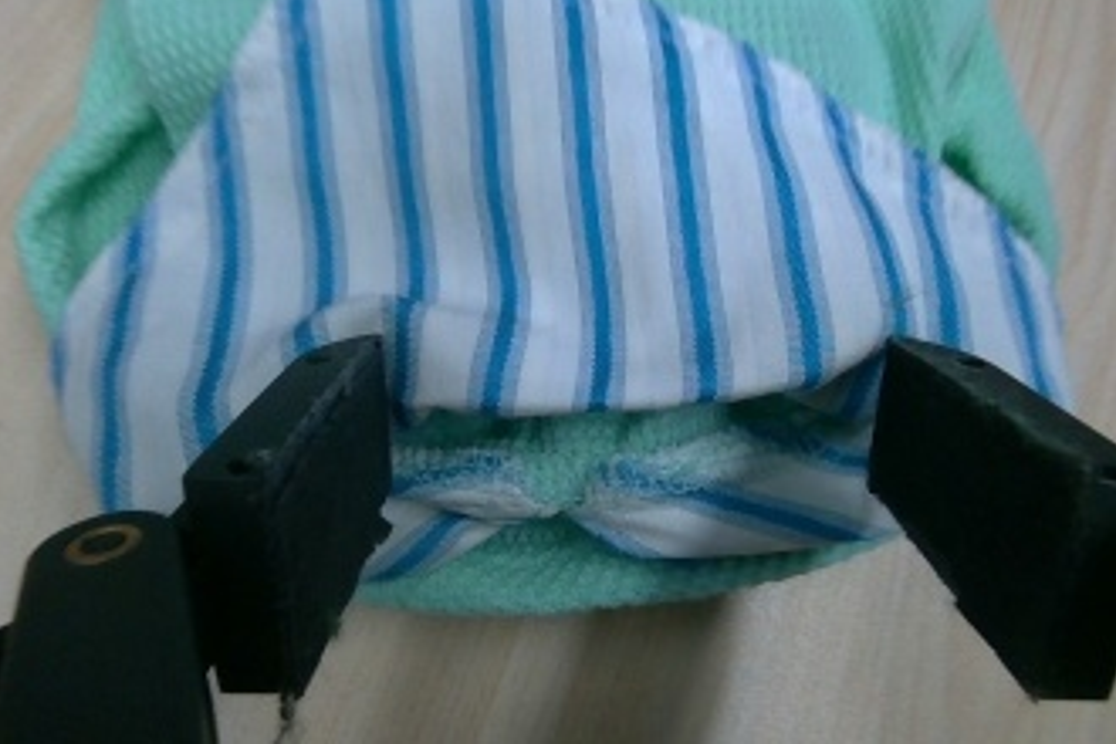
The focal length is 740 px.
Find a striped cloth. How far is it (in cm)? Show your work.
Pixel: (512, 177)
Edge pixels: (516, 524), (660, 9)
Size in pixels = sqrt((660 - 516)^2 + (524 - 9)^2) = 535 px
Real size ≈ 7.0 cm
Distance = focal length * real size / size in pixels = 740 * 7.0 / 535 = 9.7 cm
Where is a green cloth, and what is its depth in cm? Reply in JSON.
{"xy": [860, 5], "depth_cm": 11.8}
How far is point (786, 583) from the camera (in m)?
0.13
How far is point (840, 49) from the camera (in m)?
0.11
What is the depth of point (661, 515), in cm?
9.7
